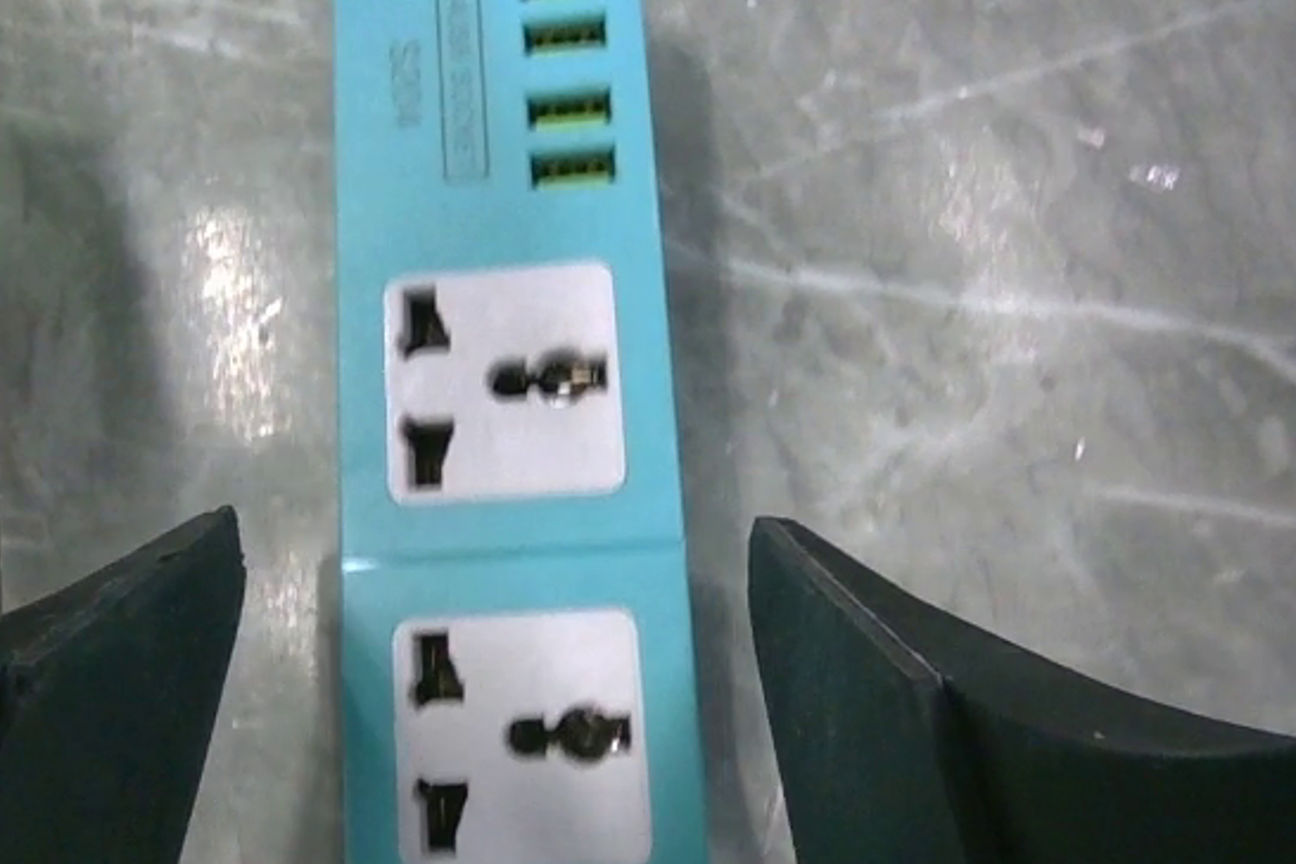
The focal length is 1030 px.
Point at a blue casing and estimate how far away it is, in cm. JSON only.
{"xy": [445, 210], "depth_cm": 15.4}
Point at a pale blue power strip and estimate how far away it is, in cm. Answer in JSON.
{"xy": [528, 862], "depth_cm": 13.5}
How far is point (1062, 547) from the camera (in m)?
0.166
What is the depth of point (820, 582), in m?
0.115
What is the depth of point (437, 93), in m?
0.158
